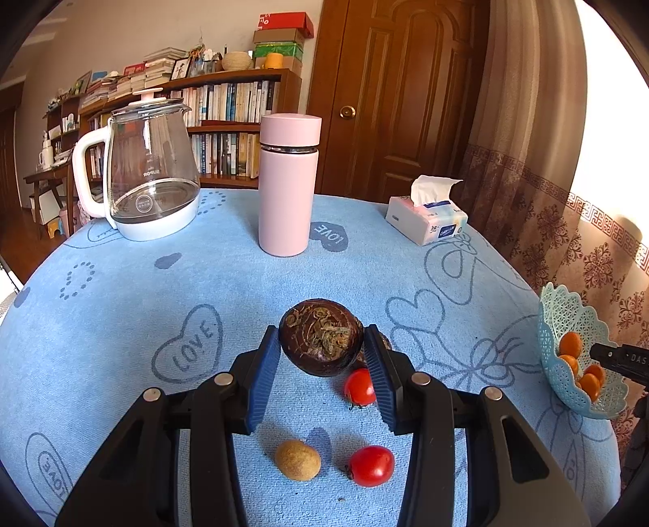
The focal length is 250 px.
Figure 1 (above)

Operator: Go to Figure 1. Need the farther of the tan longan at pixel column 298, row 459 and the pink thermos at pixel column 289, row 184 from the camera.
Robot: the pink thermos
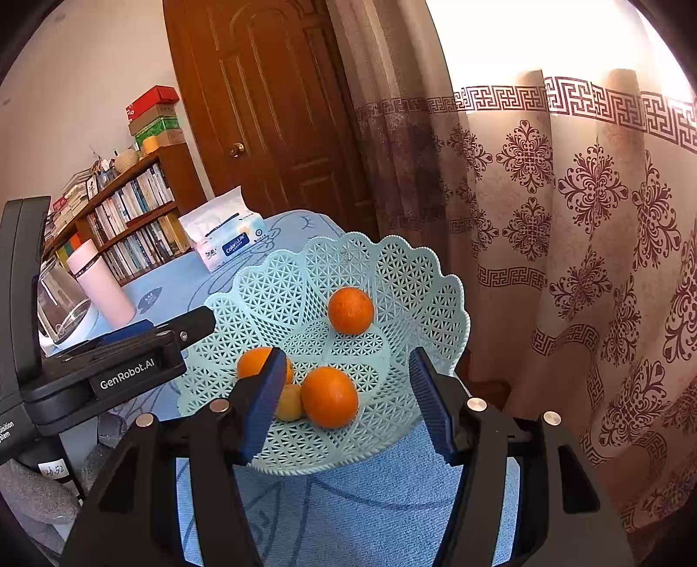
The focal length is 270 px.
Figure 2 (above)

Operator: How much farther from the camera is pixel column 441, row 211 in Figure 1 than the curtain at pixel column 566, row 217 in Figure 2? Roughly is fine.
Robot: 4 inches
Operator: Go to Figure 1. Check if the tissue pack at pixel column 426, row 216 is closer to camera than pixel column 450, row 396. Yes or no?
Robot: no
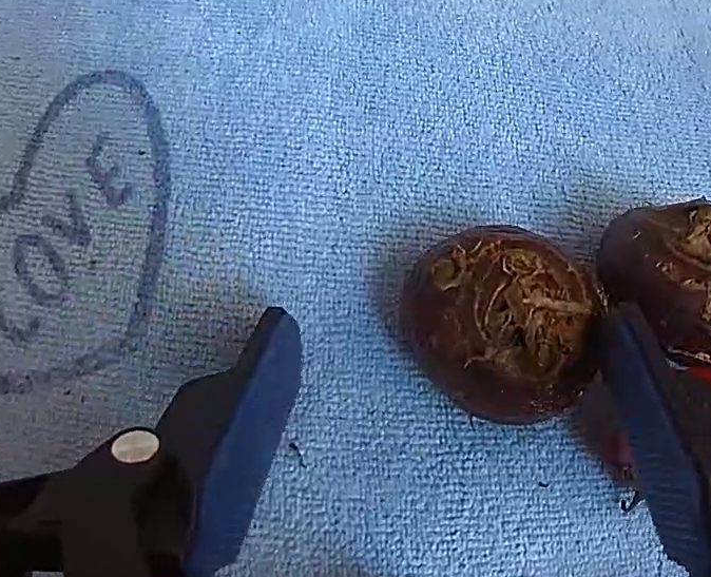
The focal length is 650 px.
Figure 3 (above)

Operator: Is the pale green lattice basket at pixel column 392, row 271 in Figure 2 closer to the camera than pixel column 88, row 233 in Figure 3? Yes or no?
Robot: no
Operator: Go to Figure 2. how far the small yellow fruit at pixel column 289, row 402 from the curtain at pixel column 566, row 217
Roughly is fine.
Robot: approx. 15 inches
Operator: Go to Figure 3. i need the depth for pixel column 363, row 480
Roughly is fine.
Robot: approx. 5 inches
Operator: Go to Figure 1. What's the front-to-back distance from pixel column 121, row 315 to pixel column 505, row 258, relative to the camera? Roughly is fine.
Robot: approx. 25 inches
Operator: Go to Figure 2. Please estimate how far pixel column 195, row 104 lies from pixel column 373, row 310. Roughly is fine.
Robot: approx. 54 inches
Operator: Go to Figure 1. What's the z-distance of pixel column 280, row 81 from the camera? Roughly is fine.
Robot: approx. 31 inches
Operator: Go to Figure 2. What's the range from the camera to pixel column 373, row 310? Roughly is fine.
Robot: approx. 9 inches
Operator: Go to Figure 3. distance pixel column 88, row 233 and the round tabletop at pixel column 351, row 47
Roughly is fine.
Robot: approx. 3 inches
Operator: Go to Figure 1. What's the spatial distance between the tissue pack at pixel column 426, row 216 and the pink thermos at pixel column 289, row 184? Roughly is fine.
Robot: approx. 8 inches
